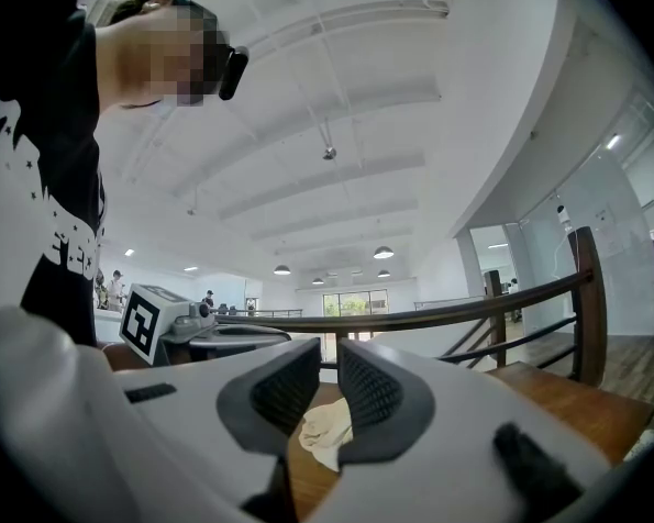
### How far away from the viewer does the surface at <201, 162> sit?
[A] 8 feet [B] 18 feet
A

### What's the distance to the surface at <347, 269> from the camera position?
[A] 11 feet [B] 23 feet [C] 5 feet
B

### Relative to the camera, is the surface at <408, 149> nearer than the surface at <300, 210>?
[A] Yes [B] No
A

